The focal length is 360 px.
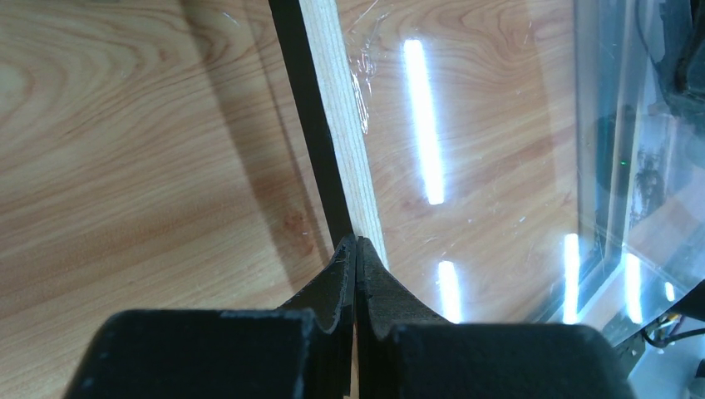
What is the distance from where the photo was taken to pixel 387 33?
0.203 meters

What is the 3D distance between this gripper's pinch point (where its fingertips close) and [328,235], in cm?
5.5

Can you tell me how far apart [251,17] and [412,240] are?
0.158 metres

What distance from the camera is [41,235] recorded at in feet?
0.432

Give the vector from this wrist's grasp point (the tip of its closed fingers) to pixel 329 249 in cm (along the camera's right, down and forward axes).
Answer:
(-1.5, 0.9, 5.4)

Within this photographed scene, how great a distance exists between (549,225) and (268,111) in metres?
0.283

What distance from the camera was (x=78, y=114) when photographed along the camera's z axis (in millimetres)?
132

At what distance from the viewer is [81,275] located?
5.52 inches

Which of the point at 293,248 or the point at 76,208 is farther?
the point at 293,248

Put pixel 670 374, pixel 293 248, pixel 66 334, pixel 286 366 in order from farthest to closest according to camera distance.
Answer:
1. pixel 670 374
2. pixel 293 248
3. pixel 66 334
4. pixel 286 366

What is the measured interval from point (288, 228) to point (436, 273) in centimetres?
12.3

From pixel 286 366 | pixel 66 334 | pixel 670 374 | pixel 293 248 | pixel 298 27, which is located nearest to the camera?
pixel 286 366

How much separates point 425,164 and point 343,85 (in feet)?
0.389

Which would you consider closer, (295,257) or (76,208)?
(76,208)

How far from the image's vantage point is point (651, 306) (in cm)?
50.9

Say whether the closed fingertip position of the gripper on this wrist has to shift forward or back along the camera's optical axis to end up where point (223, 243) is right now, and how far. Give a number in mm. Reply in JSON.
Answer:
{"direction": "forward", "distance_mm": 20}

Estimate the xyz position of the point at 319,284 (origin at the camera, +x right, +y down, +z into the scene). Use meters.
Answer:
(-0.010, 0.021, 0.094)

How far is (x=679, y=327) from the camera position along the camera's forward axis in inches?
23.40

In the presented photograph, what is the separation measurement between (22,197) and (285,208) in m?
0.101

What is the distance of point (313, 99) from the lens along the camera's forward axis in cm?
12.9

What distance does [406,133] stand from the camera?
22.2cm

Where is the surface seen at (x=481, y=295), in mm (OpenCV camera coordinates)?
(100, 76, 293)

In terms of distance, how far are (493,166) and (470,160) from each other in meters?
0.027

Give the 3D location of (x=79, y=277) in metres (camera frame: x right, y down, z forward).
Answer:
(-0.110, 0.029, 0.140)

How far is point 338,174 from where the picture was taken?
0.135 meters

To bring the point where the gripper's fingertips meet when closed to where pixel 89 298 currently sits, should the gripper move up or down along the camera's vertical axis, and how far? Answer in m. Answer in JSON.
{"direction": "down", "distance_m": 0.021}
